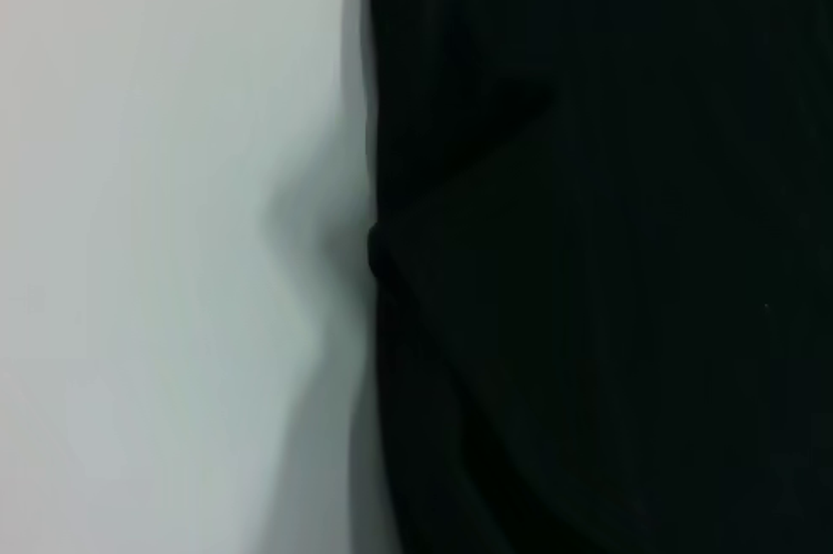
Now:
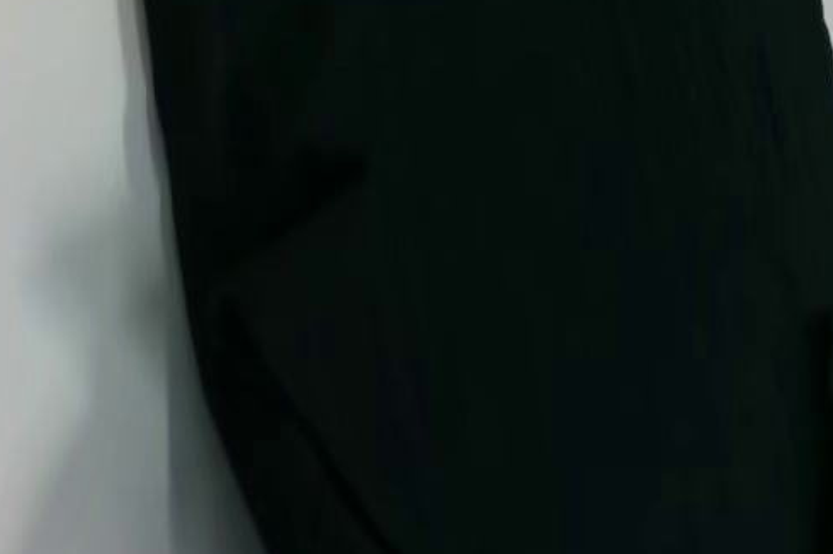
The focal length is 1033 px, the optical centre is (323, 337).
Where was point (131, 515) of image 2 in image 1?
[346, 461]
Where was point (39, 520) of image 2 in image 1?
[264, 456]
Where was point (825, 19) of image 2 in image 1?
out of view
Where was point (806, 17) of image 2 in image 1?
out of view
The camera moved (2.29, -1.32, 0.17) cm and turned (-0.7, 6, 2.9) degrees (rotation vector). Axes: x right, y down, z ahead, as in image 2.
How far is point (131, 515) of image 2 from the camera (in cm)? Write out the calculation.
Match in image 1: (346, 461)
Lens distortion: small
Corrected for the turn = (346, 461) rotated by (0.7, -6, -2.9) degrees = (244, 450)
Shift in x = 244 - 131 = 113 px
Pixels from centre = 244 - 323 = -79 px
Depth = (focal length * move right - pixels from centre * move ahead) / shift = (1033 * 2.29 - (-79) * 0.17) / 113 = (2365.57 - (-13.43)) / 113 = 2379 / 113 = 21.1 cm
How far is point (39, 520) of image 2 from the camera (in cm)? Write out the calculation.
Match in image 1: (264, 456)
Lens distortion: small
Corrected for the turn = (264, 456) rotated by (0.7, -6, -2.9) degrees = (160, 450)
Shift in x = 160 - 39 = 121 px
Pixels from centre = 160 - 323 = -163 px
Depth = (focal length * move right - pixels from centre * move ahead) / shift = (1033 * 2.29 - (-163) * 0.17) / 121 = (2365.57 - (-27.71)) / 121 = 2393.28 / 121 = 19.8 cm
